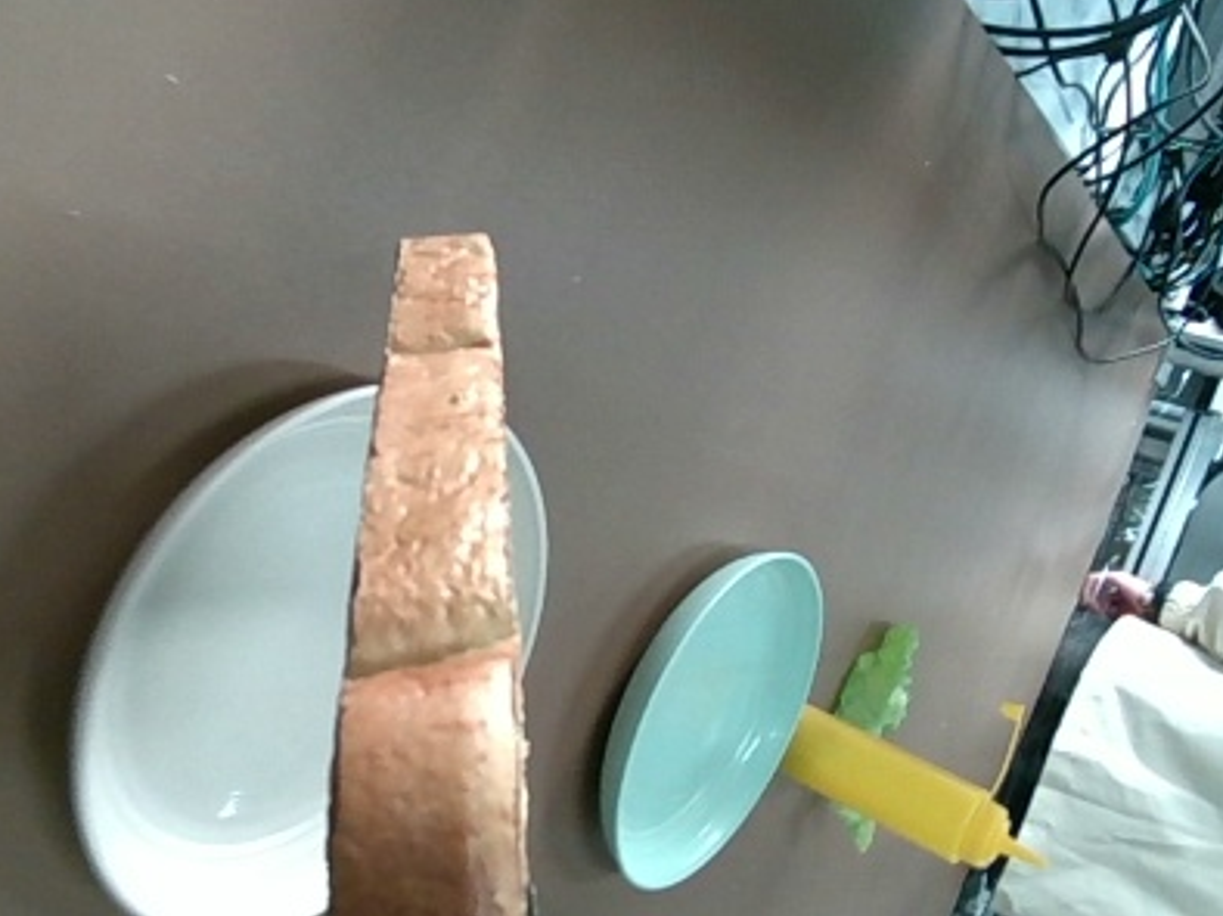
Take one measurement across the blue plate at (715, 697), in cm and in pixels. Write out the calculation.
Actual span ≈ 19.2 cm
Opposite edges: (627, 876), (788, 554)
Span in pixels = √((788 - 627)² + (876 - 554)²) = 360 px
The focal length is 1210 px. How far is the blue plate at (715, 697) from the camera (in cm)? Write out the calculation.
Distance from the camera = focal length × actual span / span in pixels = 1210 × 19.2 / 360 = 64.5 cm
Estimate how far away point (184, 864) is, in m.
0.381
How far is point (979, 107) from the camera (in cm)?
71.0
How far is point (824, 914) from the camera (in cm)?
101.6
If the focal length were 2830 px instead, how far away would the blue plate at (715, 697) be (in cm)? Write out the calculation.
Distance from the camera = focal length × actual span / span in pixels = 2830 × 19.2 / 360 = 150.9 cm
